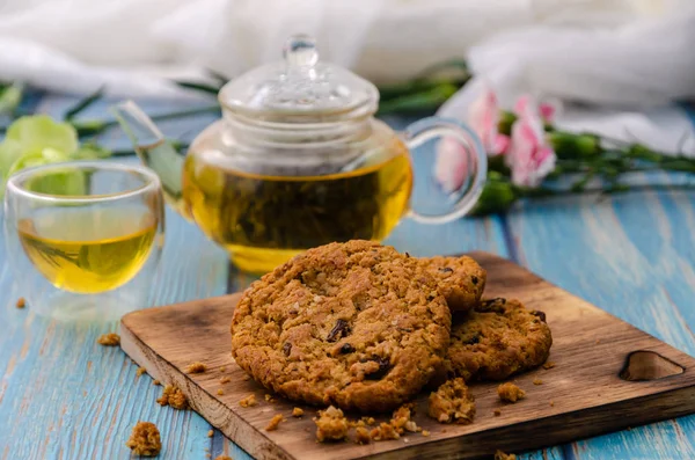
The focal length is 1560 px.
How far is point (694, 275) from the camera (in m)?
0.74
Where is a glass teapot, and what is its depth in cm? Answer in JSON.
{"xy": [298, 160], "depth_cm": 68.5}
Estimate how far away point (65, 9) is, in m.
1.07
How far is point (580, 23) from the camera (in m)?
1.01
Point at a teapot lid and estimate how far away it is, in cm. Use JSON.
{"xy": [300, 89], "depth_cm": 68.3}
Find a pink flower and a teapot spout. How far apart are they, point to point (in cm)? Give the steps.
Pink flower: at (529, 147), depth ≈ 80.4 cm
Teapot spout: at (154, 152), depth ≈ 73.6 cm
Gap across the image ≈ 18.5 cm
Depth gap = 80.4 - 73.6 = 6.8 cm
Total distance = √(gap across the image² + depth gap²) = √(18.5² + 6.8²) = 19.7 cm
